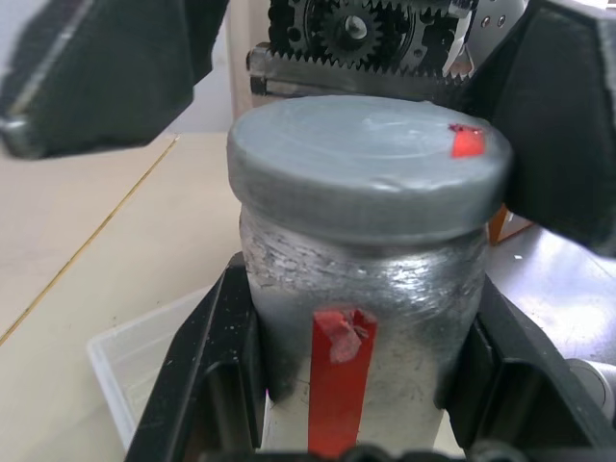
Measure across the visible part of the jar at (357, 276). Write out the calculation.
Real size ≈ 3.9 cm
Opposite edges: (248, 276), (483, 276)
Size in the image = 483 - 248 = 235 px
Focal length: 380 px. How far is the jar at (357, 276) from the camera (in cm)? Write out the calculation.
Depth = focal length · real size / size in the image = 380 · 3.9 / 235 = 6.3 cm
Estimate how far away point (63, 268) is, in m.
0.350
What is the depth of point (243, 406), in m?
0.064
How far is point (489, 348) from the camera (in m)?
0.062
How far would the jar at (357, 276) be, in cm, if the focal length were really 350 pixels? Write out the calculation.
Depth = focal length · real size / size in the image = 350 · 3.9 / 235 = 5.8 cm
